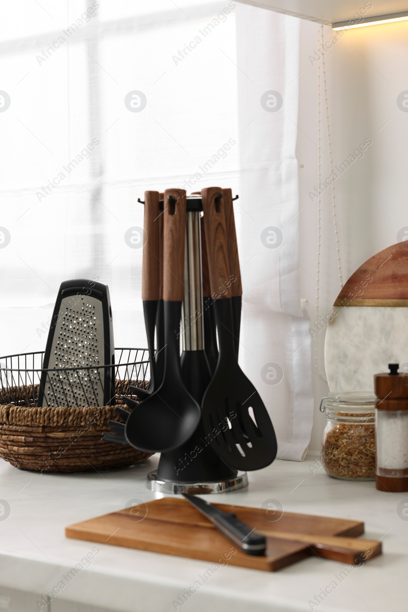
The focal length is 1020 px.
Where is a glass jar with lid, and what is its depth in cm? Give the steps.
Location: (349, 435)
Edges: (348, 391), (350, 480)
Size in pixels = sqrt((350 - 348)**2 + (480 - 391)**2) = 89 px
Physical size ~ 11.5 cm
Distance from the camera = focal length * physical size / size in pixels = 1020 * 11.5 / 89 = 131.8 cm
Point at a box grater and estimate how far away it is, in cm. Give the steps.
Location: (79, 347)
Edges: (71, 406), (86, 280)
Size in pixels = sqrt((86 - 71)**2 + (406 - 280)**2) = 127 px
Physical size ~ 18.3 cm
Distance from the camera = focal length * physical size / size in pixels = 1020 * 18.3 / 127 = 147.0 cm
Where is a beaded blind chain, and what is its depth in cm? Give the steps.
Location: (319, 192)
Edges: (321, 24), (324, 379)
Size in pixels = sqrt((324 - 321)**2 + (379 - 24)**2) = 355 px
Physical size ~ 51.2 cm
Distance from the camera = focal length * physical size / size in pixels = 1020 * 51.2 / 355 = 147.1 cm
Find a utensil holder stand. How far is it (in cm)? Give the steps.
Location: (195, 379)
Edges: (193, 201), (195, 492)
Size in pixels = sqrt((195 - 193)**2 + (492 - 201)**2) = 291 px
Physical size ~ 36.8 cm
Distance from the camera = focal length * physical size / size in pixels = 1020 * 36.8 / 291 = 129.0 cm
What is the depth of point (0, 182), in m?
1.851
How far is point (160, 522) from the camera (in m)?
1.123
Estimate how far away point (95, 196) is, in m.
1.705
